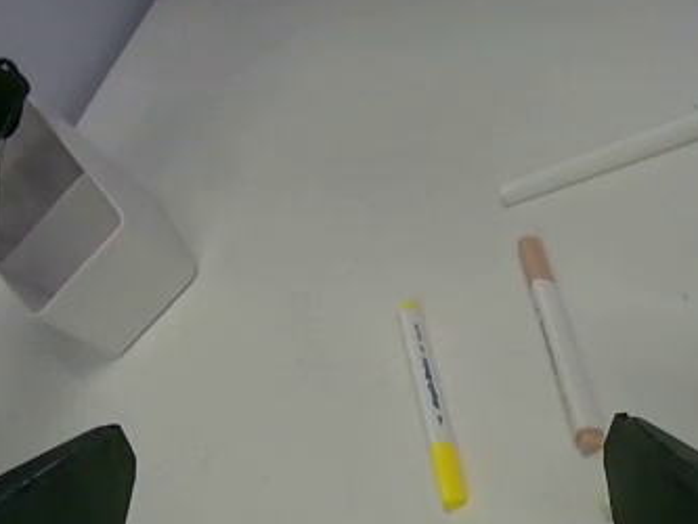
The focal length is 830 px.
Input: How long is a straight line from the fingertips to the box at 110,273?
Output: 0.439 meters.
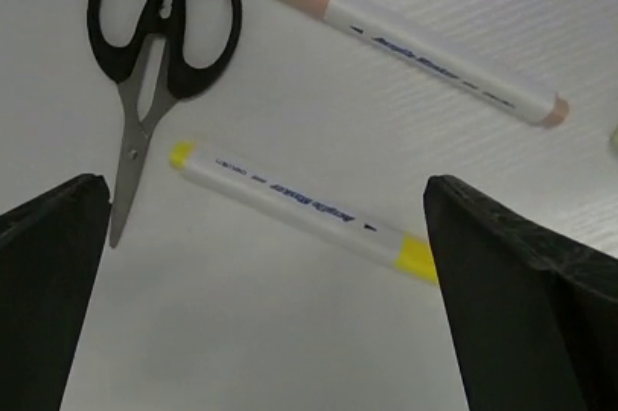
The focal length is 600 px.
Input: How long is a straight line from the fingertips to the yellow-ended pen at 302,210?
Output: 0.075 meters.
